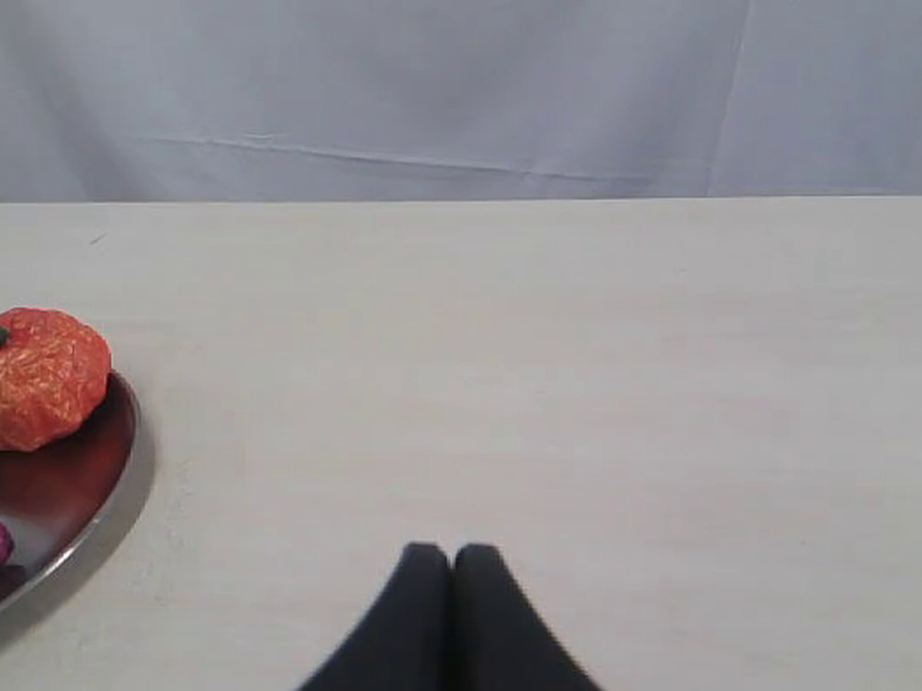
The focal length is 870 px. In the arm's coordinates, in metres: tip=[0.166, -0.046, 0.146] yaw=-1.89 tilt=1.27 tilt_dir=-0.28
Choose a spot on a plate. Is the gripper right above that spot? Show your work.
Plate: at (82, 520)
Where the gripper would land: below the image
Gap right in the image: about -0.173 m
Gap up in the image: about 0.195 m
Image right, in the arm's axes = (cos(yaw), sin(yaw)) = (cos(-1.89), sin(-1.89)) = (-0.314, -0.949)
Image up, in the arm's axes = (-sin(yaw), cos(yaw)) = (0.949, -0.314)
Move = gap right * image right + gap up * image up = -0.173 * (-0.314, -0.949) + 0.195 * (0.949, -0.314) = (0.239, 0.103) m
Target = tip + move = (0.166, -0.046) + (0.239, 0.103) = (0.405, 0.057) m
Distance to move = sqrt(0.239^2 + 0.103^2) = 0.260 m
Lined up (within 0.02 m)? 0.260 >= 0.02, so no
